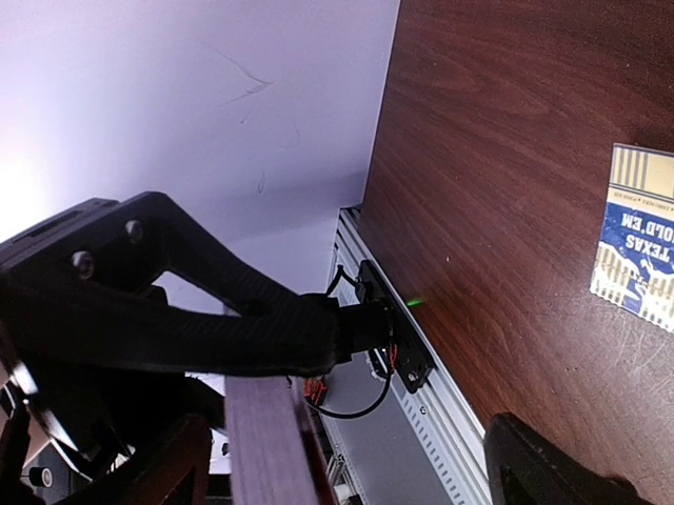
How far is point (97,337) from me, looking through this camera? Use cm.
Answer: 6.4
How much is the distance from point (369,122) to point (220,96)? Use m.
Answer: 0.215
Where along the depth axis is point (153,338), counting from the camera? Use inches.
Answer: 2.6
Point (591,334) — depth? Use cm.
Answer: 19.7
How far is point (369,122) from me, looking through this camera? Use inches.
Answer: 19.8
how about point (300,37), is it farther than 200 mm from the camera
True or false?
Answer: true
